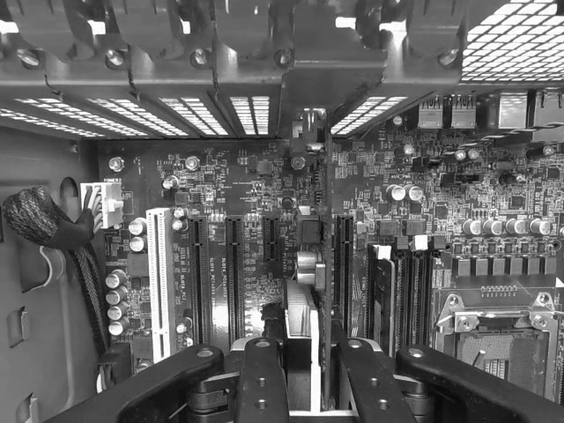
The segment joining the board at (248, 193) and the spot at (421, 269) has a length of 108 mm.
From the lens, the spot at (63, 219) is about 134 mm away.
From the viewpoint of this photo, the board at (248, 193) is 195 mm away.
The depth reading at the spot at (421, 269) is 198 mm.
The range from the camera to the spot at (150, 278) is 184 mm.
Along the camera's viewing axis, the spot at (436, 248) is 182 mm out.
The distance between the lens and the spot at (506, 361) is 208 mm.
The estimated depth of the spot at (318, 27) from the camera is 80 mm.
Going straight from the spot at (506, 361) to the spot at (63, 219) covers 249 mm.
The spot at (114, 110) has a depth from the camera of 115 mm.
